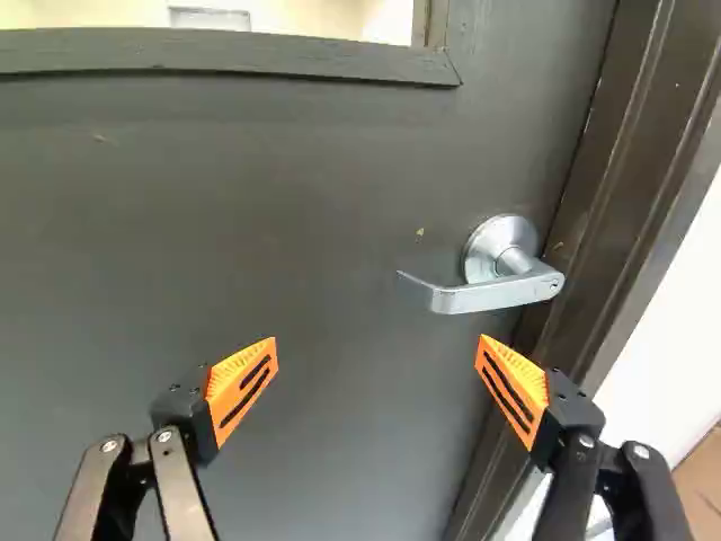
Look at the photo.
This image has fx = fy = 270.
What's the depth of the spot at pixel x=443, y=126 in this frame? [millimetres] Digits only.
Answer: 211
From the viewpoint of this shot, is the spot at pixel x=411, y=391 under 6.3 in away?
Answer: No
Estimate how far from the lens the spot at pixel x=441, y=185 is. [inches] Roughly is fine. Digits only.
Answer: 9
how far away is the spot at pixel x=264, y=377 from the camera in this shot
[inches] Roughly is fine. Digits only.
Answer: 7
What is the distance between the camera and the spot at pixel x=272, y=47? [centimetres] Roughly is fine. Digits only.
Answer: 16
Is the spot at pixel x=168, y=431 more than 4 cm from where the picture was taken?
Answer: Yes
